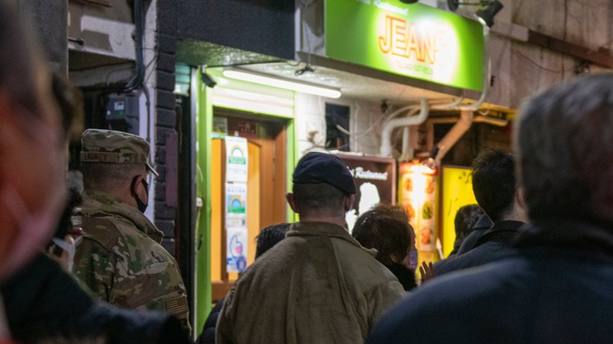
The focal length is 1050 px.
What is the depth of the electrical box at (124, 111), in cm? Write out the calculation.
Opposite edges: (122, 94), (122, 131)
Physical size ≈ 28.0 cm
Size in the image = 131 - 94 = 37 px
Depth = focal length · physical size / size in the image = 1050 · 28.0 / 37 = 794.6 cm
